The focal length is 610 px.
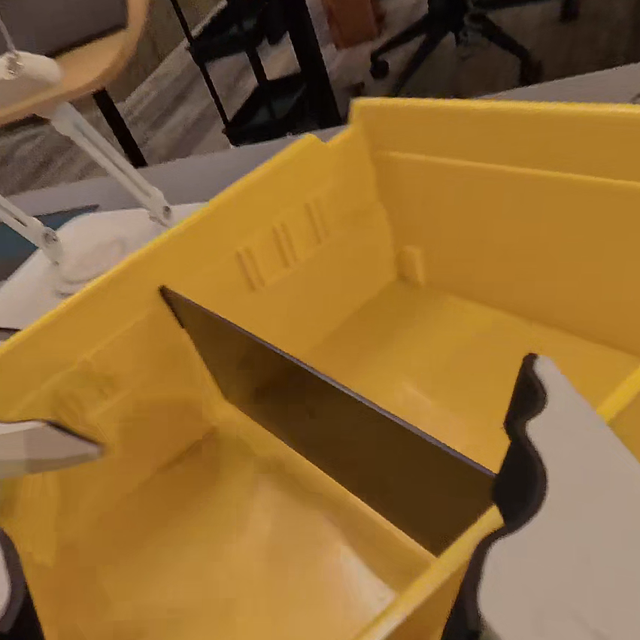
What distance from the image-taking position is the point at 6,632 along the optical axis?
0.060 meters

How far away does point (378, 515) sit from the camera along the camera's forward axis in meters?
0.248

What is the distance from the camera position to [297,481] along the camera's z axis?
0.896 ft

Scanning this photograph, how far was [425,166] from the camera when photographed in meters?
0.312

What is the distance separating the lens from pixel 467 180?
11.77 inches

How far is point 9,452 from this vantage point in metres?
0.212
